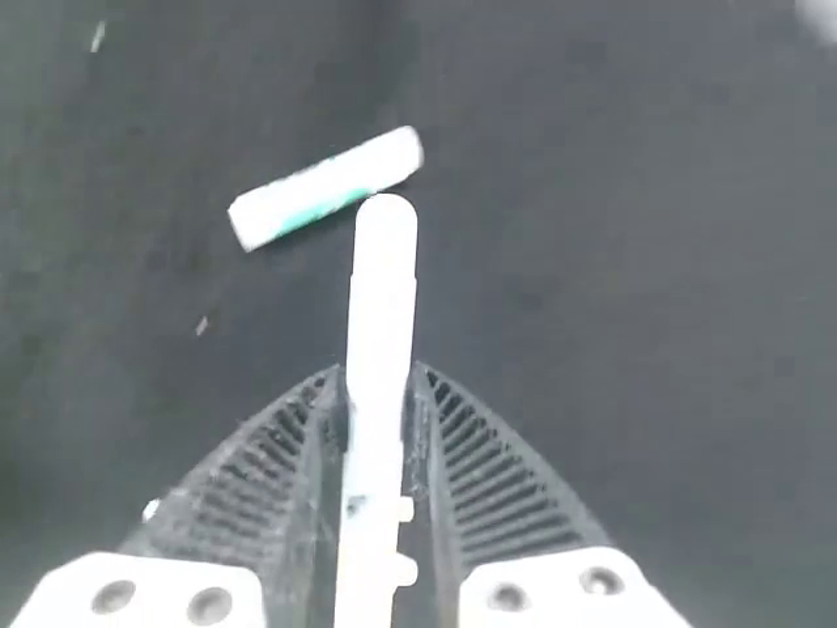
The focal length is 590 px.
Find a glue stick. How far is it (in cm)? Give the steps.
Position in the image: (327, 189)
Endpoints: (232, 229), (420, 143)
Apparent span = √((420 − 232)² + (229 − 143)²) = 207 px
True span ≈ 9.7 cm
Distance from the camera = focal length × true span / apparent span = 590 × 9.7 / 207 = 27.6 cm
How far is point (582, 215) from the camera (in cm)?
29.4
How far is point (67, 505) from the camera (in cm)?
23.6
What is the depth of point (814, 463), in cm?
29.2
